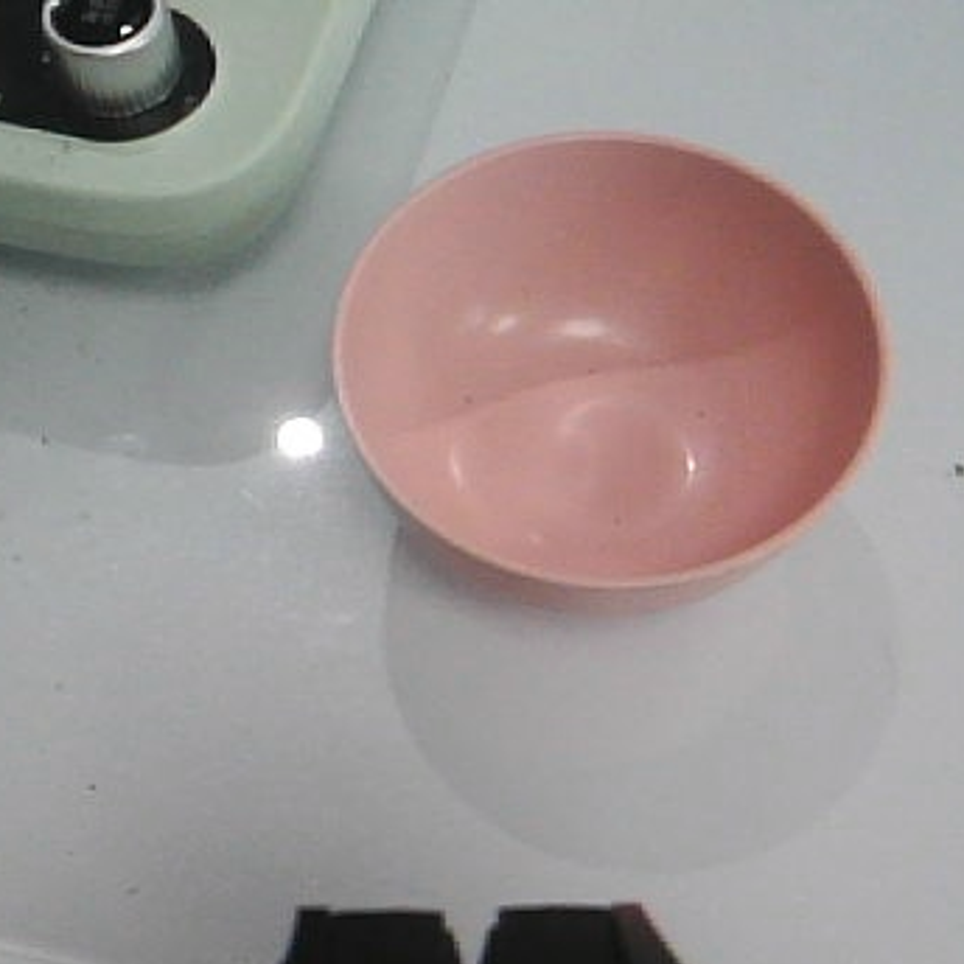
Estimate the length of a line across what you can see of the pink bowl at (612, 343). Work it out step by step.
Physical size ≈ 13.4 cm
Opposite edges: (334, 362), (881, 362)
Size in the image = 881 − 334 = 547 px
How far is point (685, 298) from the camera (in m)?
0.380
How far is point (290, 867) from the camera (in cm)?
34.4
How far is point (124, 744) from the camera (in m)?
0.357
